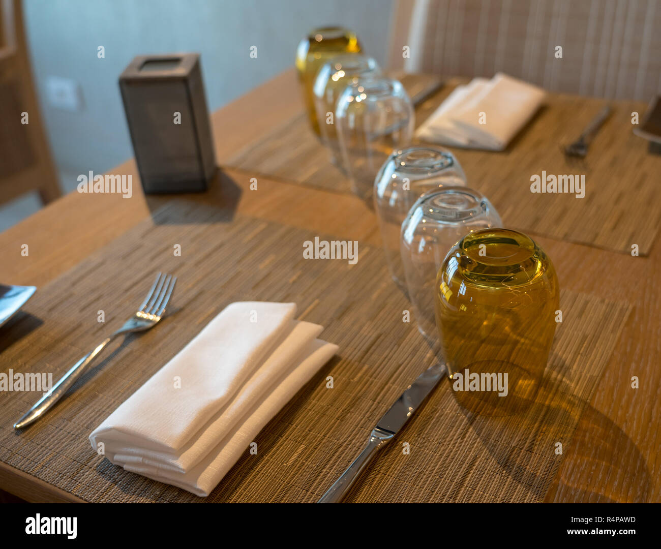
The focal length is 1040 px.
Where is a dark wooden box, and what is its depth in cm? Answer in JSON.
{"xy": [159, 127], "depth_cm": 92.6}
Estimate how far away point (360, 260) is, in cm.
82.6
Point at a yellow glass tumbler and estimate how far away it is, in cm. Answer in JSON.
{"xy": [496, 318], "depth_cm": 62.4}
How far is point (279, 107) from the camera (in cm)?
117.0
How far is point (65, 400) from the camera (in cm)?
68.5
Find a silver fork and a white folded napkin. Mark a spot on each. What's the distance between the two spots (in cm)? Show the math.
Silver fork: at (131, 324), depth ≈ 74.9 cm
White folded napkin: at (214, 395), depth ≈ 64.3 cm
Gap across the image ≈ 8.1 cm
Depth gap = 74.9 - 64.3 = 10.6 cm
Straight-line distance = √(gap across the image² + depth gap²) = √(8.1² + 10.6²) = 13.3 cm
